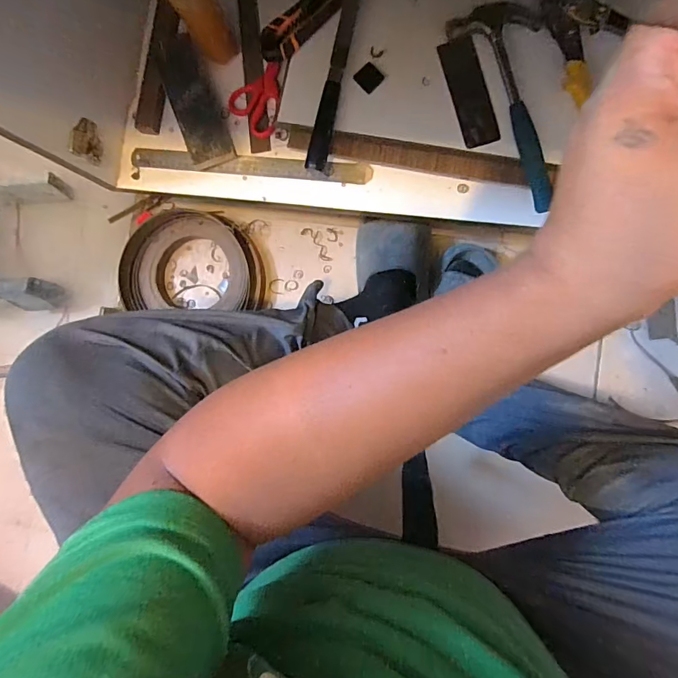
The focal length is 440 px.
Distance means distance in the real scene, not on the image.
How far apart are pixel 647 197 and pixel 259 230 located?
0.658 meters

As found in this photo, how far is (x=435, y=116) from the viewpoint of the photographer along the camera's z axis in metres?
0.528

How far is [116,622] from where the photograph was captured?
18.6 centimetres

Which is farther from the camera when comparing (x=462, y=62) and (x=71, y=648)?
(x=462, y=62)

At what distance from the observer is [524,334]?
0.598ft

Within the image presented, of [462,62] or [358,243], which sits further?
[358,243]

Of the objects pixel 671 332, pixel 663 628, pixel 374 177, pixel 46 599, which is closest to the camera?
pixel 46 599

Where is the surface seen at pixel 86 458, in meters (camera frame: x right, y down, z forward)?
(-0.226, 0.105, 0.404)

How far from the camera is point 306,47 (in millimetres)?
527

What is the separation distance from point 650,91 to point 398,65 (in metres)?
0.451

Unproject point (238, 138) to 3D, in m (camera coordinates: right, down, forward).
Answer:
(-0.139, -0.277, 0.589)

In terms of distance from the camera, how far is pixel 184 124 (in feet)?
1.896

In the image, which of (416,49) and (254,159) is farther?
(254,159)

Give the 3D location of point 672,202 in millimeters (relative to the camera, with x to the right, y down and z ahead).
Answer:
(111, -46, 144)

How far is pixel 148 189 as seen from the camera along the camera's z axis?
62.9 centimetres

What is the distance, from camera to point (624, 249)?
157mm

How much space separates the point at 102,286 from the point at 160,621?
0.712 metres

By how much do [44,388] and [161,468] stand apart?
0.248m

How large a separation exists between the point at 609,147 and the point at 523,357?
0.280 ft

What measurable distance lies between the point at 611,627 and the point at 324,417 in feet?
1.186

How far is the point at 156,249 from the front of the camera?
748mm

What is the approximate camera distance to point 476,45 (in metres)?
0.502

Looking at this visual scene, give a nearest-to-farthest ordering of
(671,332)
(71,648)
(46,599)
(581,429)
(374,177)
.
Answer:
(71,648), (46,599), (581,429), (374,177), (671,332)
